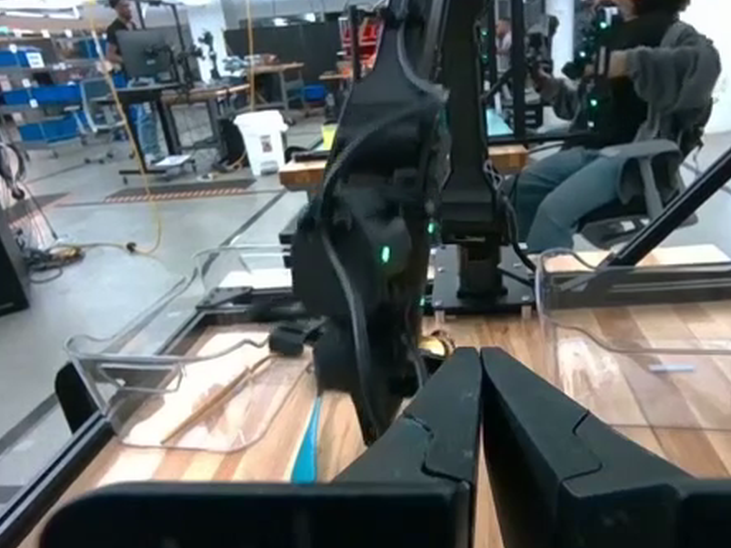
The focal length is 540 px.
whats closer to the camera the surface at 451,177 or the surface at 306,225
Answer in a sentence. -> The nearer to the camera, of the surface at 451,177 and the surface at 306,225, is the surface at 306,225.
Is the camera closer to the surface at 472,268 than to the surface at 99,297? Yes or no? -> yes
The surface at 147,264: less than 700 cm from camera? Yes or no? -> yes
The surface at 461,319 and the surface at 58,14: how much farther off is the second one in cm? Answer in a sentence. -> Taking the surface at 461,319 as the reference, the surface at 58,14 is farther away by 424.9 cm.
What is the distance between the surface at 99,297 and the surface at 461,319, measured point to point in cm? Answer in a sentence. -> The Euclidean distance from the surface at 99,297 to the surface at 461,319 measures 306.9 cm.
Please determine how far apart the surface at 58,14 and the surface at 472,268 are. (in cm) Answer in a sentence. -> The Euclidean distance from the surface at 58,14 to the surface at 472,268 measures 550.3 cm.
